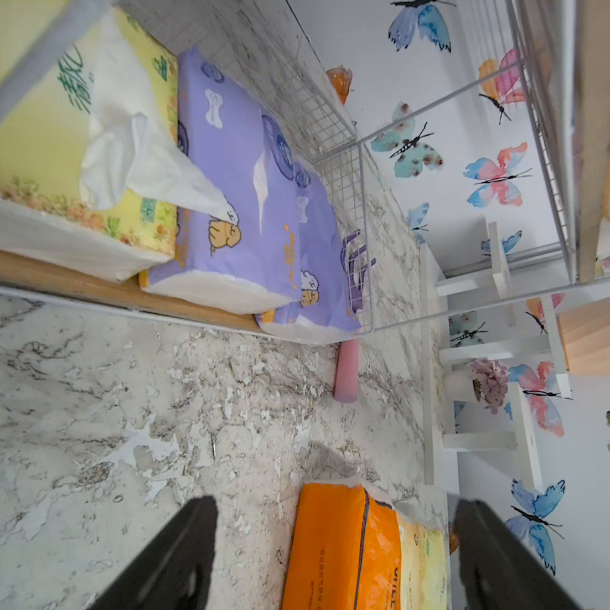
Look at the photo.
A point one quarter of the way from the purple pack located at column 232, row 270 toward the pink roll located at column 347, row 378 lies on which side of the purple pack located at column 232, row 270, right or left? right
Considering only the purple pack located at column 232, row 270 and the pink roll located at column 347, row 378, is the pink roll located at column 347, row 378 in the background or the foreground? the background
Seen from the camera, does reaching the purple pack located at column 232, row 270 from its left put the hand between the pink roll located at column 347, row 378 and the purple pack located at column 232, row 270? no
